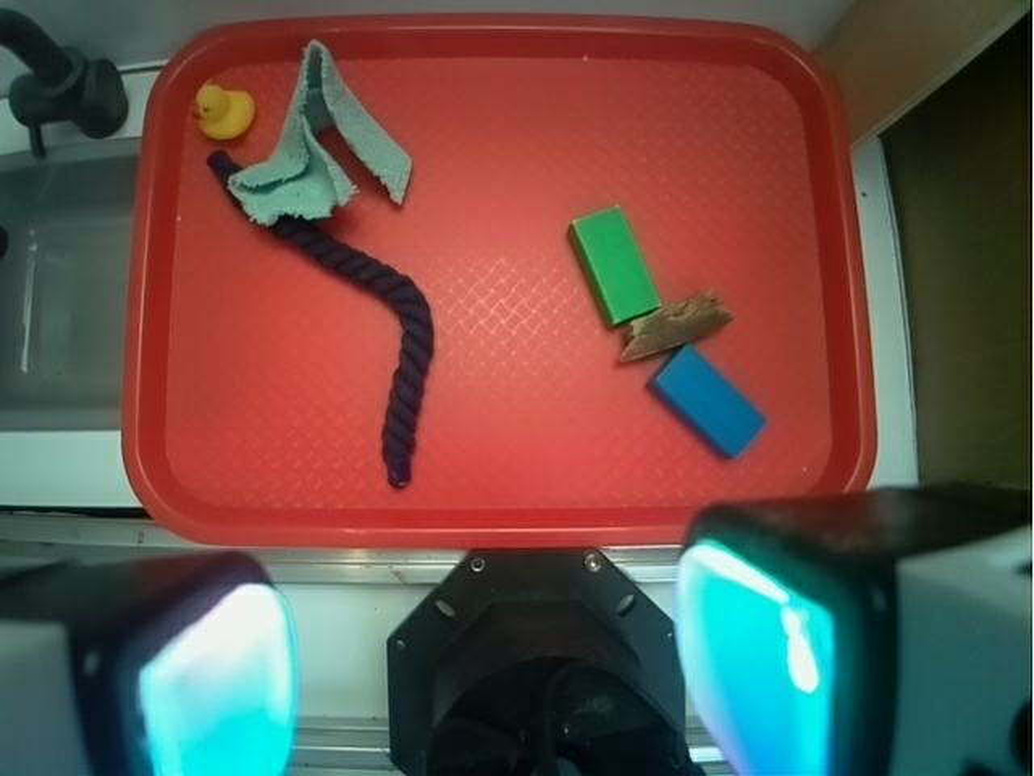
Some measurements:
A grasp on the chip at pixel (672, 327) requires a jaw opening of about 0.024m.
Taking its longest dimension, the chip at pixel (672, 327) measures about 0.057m.
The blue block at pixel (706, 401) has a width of 0.032m.
